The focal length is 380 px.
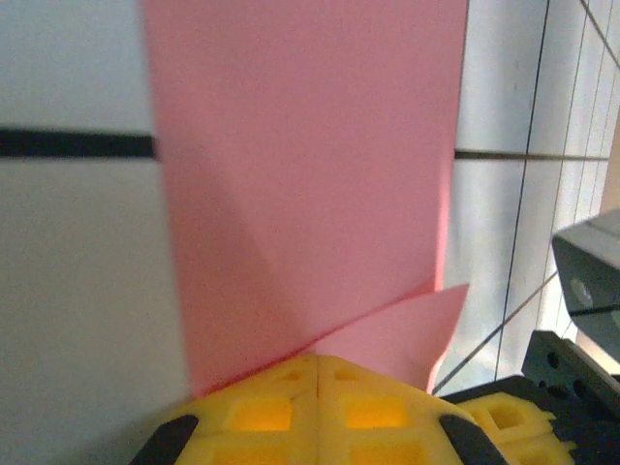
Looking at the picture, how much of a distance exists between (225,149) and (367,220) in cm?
5.0

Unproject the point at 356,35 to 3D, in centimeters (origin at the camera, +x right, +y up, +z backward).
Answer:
(1.2, 4.7, -9.0)

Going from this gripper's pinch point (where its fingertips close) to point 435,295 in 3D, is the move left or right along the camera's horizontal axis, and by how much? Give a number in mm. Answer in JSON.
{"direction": "right", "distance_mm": 48}

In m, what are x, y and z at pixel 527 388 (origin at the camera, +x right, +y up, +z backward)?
(0.083, -0.058, -0.143)

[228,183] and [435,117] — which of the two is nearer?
[228,183]

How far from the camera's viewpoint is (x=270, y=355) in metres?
0.09

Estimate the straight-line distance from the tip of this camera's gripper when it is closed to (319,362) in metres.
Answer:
0.01

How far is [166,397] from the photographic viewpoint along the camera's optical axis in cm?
6.9

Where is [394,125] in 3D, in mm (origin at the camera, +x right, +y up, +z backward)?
(25, 31, -109)

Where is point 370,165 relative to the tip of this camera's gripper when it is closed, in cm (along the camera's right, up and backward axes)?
(1.5, 5.3, -0.9)

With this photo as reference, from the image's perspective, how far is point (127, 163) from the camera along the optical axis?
5.7 centimetres

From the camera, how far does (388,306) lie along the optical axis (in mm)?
124

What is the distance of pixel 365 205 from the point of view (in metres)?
0.10

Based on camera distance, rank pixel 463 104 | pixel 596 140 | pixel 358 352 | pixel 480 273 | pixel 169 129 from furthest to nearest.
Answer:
1. pixel 596 140
2. pixel 480 273
3. pixel 463 104
4. pixel 358 352
5. pixel 169 129

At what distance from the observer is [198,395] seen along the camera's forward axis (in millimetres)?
74

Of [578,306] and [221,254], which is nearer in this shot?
[221,254]

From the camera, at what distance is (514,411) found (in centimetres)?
13.6

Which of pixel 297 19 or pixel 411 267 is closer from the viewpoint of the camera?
pixel 297 19

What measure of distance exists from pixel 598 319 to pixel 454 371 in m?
0.07

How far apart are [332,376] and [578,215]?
0.41 metres

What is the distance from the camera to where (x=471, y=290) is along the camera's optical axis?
180mm

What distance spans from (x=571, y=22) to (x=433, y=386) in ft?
0.77

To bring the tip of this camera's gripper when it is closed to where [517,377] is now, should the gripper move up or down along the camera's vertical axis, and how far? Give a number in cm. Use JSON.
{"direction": "down", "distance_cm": 2.2}

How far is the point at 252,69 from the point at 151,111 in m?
0.02

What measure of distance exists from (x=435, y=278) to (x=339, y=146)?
0.256 ft

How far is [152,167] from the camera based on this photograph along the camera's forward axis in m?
0.06

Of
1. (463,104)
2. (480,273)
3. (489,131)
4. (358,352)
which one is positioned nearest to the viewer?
(358,352)
